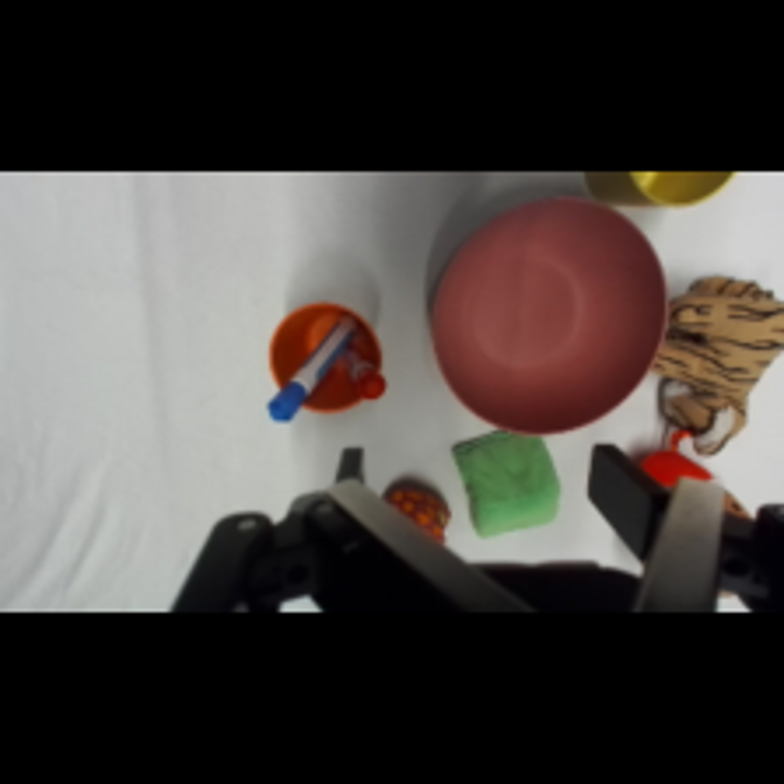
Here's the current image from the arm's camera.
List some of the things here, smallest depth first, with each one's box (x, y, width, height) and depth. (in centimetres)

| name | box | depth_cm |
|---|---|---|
| red marker | [346, 350, 42, 49] | 26.9 |
| blue marker | [270, 318, 87, 106] | 28.5 |
| tiger striped cloth | [654, 276, 130, 179] | 32.0 |
| orange cup | [270, 304, 112, 109] | 34.7 |
| pink bowl | [434, 200, 234, 234] | 37.1 |
| green block | [455, 430, 105, 109] | 37.9 |
| red toy | [640, 430, 109, 88] | 38.1 |

